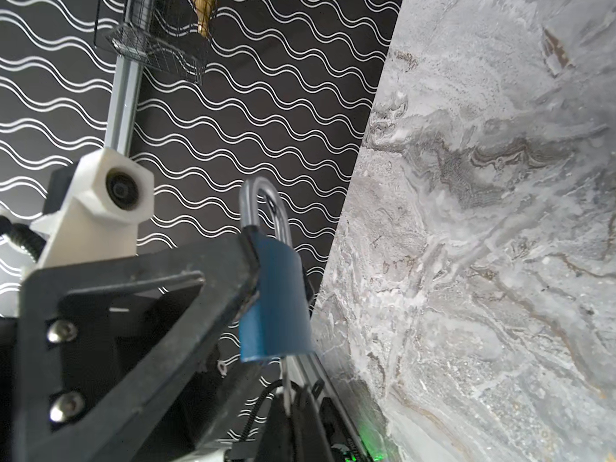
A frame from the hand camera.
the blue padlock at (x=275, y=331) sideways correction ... left 0.004 m
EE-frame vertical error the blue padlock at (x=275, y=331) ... up 0.028 m
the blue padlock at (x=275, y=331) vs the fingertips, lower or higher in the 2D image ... higher
